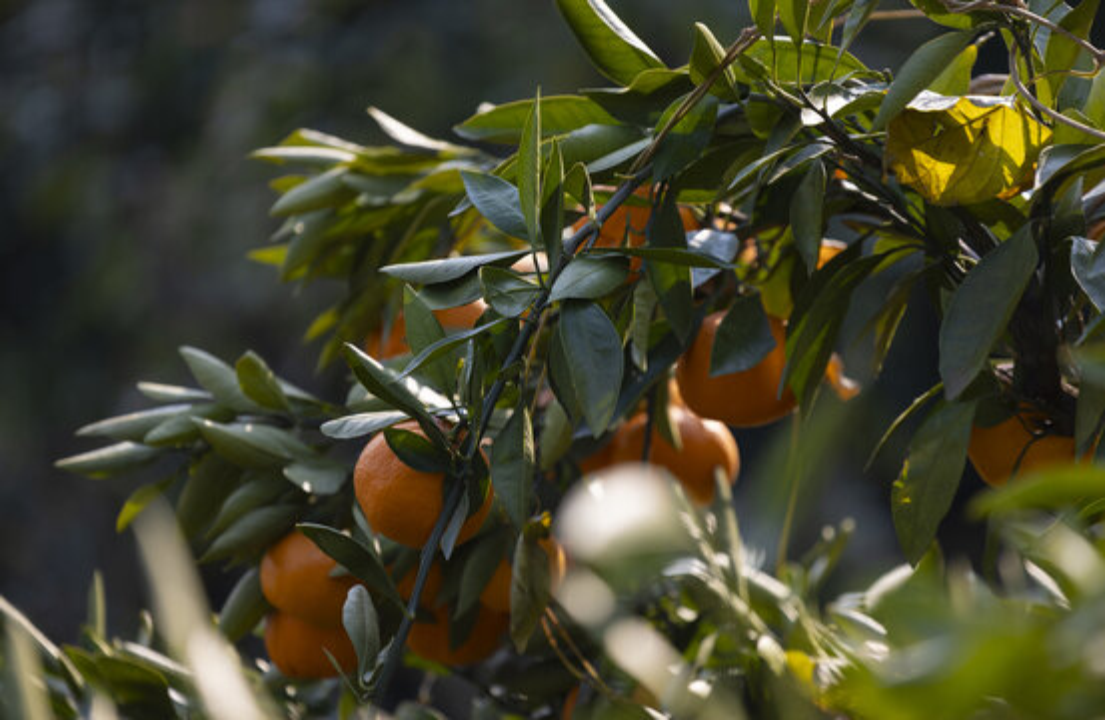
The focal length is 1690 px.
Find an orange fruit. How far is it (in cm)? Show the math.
Location: (404, 495)
Edge pixels: (358, 463), (468, 539)
Span in pixels = √((468 − 358)² + (539 − 463)²) = 134 px
Real span ≈ 6.5 cm
Depth = focal length × real span / span in pixels = 1690 × 6.5 / 134 = 82.0 cm
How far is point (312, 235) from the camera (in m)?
1.07
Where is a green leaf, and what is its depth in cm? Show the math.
Location: (984, 311)
Edge pixels: (944, 391), (1028, 225)
Span in pixels = √((1028 − 944)² + (391 − 225)²) = 186 px
Real span ≈ 8.1 cm
Depth = focal length × real span / span in pixels = 1690 × 8.1 / 186 = 73.6 cm
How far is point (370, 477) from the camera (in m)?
0.83
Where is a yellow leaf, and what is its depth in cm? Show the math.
Location: (964, 147)
Edge pixels: (888, 149), (1050, 137)
Span in pixels = √((1050 − 888)² + (149 − 137)²) = 162 px
Real span ≈ 7.3 cm
Depth = focal length × real span / span in pixels = 1690 × 7.3 / 162 = 76.2 cm
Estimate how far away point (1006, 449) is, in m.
0.85
